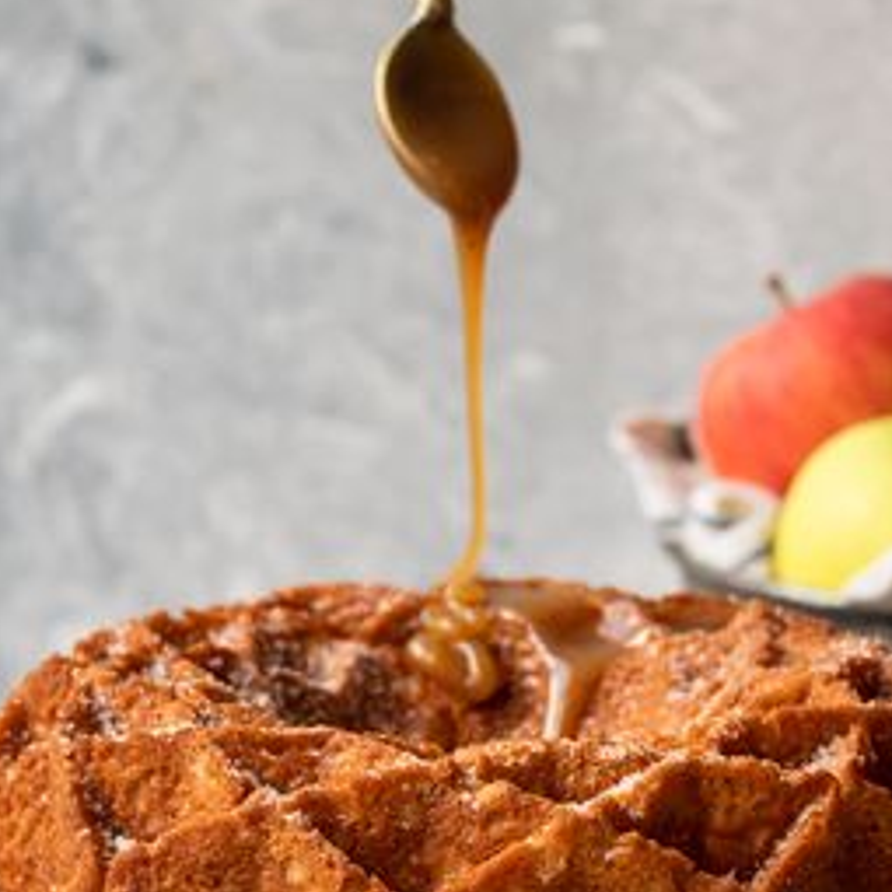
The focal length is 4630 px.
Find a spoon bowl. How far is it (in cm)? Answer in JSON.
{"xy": [449, 120], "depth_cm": 103.4}
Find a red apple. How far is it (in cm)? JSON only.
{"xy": [837, 376], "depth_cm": 126.3}
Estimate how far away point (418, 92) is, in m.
1.03
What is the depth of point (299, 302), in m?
1.53
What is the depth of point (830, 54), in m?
1.50
